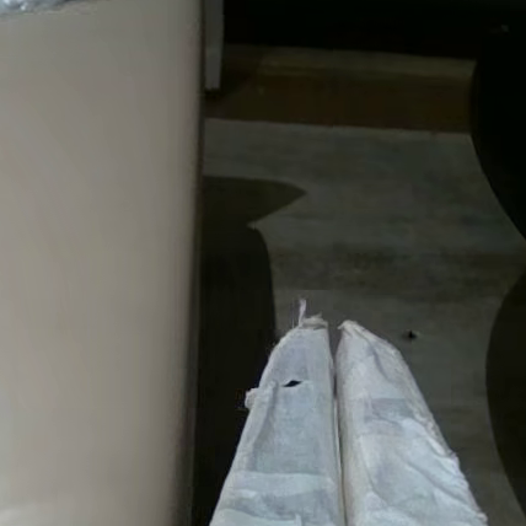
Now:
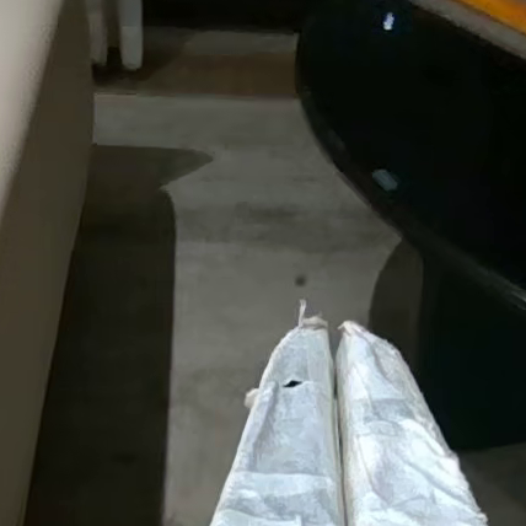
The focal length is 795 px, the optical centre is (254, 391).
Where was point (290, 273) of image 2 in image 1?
[397, 326]
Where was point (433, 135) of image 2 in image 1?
out of view
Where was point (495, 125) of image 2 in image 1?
out of view
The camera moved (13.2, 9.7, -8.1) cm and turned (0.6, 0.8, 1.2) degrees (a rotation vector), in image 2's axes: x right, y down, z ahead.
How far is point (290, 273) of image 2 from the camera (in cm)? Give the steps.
Match in image 1: (397, 326)
Lens distortion: small
With the camera's turn undone = (397, 326) rotated by (-0.6, -0.8, -1.2) degrees = (384, 332)
Disparity in x = 384 − 290 = 94 px
Pixels from centre = 384 − 254 = 130 px
Depth = (focal length × move right − pixels from centre × move ahead) / disparity = (795 × 13.2 − 130 × (-8.1)) / 94 = (10494 − (-1053)) / 94 = 11547 / 94 = 122.8 cm
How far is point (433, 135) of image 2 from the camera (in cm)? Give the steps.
Match in image 1: out of view, so can't triangulate
Depth ≈ 65.9 cm
